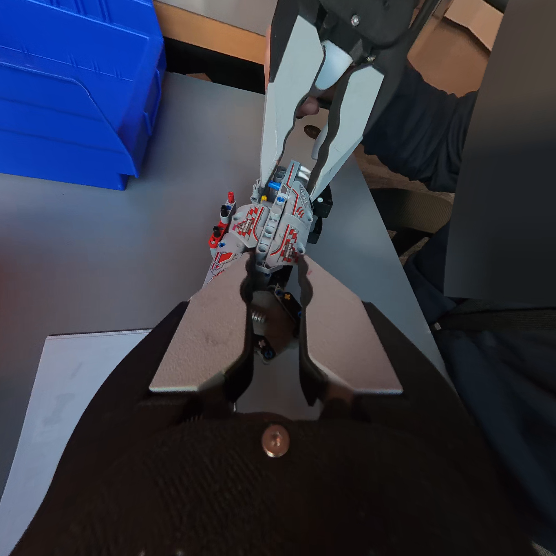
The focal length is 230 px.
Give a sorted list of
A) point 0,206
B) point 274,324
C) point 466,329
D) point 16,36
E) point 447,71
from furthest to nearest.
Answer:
point 447,71, point 16,36, point 466,329, point 0,206, point 274,324

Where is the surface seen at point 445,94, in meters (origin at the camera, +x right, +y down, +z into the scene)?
(0.212, -0.231, 0.295)

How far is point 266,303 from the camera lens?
14.7 centimetres

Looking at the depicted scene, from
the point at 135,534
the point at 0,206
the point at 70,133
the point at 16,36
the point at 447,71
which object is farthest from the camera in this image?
the point at 447,71

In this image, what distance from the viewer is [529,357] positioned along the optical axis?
0.632 feet

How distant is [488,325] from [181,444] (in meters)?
0.28

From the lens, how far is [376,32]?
153 millimetres

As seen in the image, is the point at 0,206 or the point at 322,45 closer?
the point at 322,45

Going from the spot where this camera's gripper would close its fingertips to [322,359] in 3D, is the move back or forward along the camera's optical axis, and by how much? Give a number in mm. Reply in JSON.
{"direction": "back", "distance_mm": 81}

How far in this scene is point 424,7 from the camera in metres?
0.44

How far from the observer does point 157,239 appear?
218mm

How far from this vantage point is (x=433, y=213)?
1.391 ft

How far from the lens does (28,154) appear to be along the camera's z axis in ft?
0.61

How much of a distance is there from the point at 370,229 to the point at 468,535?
1.002 feet

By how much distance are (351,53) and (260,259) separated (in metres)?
0.16

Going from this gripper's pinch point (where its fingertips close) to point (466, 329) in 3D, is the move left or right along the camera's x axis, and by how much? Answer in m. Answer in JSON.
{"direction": "right", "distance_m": 0.191}

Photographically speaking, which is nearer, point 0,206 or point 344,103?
point 344,103

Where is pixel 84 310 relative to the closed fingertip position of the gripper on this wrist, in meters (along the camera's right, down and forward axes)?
(-0.145, 0.039, 0.024)

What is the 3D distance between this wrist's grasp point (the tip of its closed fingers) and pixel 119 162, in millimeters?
161

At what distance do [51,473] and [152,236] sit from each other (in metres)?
0.17

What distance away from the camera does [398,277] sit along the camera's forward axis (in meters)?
0.28

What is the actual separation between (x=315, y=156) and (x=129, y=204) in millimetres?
183

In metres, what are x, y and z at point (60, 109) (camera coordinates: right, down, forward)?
(-0.142, -0.111, 0.153)

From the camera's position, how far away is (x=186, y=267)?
0.702 ft

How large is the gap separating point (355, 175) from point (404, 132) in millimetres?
78

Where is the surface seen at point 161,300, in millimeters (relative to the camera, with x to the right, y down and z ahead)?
(-98, 19, 195)

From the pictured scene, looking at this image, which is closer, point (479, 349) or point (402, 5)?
point (402, 5)
